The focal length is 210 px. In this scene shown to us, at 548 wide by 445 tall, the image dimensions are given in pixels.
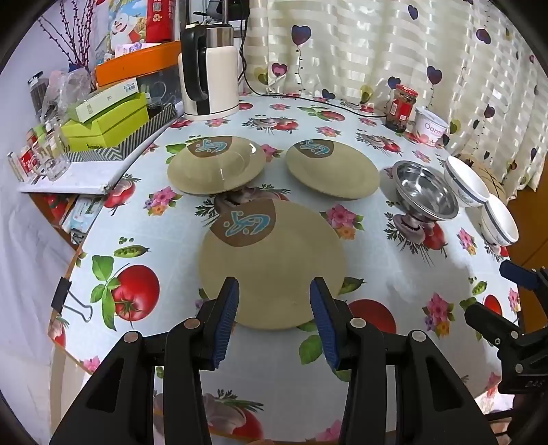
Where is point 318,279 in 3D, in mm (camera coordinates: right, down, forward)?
(26, 28, 115)

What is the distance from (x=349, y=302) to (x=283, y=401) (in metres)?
0.114

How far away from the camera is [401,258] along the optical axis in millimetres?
223

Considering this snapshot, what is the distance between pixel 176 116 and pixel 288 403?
0.631m

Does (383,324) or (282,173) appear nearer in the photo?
(383,324)

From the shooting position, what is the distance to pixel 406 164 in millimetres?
283

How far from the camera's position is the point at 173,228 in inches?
9.40

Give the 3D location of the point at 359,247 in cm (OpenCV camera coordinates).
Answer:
(10.1, 2.0, 23.1)

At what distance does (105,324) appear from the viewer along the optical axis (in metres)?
0.158

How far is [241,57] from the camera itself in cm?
44.0

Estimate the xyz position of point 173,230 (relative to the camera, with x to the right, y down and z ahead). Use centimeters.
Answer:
(-12.0, 0.1, 23.7)

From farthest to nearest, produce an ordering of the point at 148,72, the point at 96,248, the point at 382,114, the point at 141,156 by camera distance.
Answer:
the point at 382,114, the point at 148,72, the point at 141,156, the point at 96,248

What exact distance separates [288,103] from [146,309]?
0.578 m

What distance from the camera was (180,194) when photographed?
273 mm

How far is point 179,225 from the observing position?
0.241m

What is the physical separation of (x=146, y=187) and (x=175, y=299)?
0.195 metres

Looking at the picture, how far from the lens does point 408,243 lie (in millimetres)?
236

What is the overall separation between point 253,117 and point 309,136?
14.6cm

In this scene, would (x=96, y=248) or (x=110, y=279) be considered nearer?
(x=110, y=279)

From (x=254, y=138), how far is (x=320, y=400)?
0.403 m

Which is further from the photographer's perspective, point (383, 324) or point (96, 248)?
point (96, 248)

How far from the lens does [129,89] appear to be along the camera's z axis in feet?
0.977

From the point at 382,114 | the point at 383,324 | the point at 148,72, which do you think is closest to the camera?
the point at 383,324
